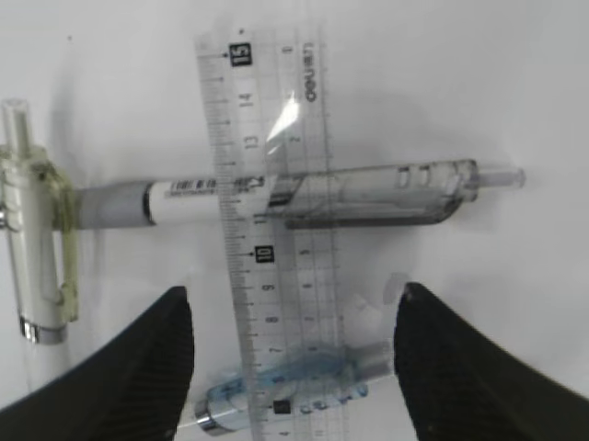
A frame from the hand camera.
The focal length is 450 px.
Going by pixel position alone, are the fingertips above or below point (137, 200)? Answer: Below
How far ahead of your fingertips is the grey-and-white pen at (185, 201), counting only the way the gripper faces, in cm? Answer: 1.2 cm
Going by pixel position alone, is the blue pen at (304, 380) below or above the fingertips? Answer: Below
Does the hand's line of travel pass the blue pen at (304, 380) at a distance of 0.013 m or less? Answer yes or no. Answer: No
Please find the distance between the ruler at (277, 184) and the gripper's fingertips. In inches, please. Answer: 1.2 in
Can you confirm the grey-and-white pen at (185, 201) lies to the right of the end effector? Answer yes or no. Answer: No
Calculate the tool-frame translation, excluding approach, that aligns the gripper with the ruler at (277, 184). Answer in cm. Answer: 0.4 cm left and 3.0 cm up
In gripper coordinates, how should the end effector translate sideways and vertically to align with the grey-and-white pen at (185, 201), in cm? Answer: 2.8 cm left and 2.3 cm up
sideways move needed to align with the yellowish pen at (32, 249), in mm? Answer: 65 mm left
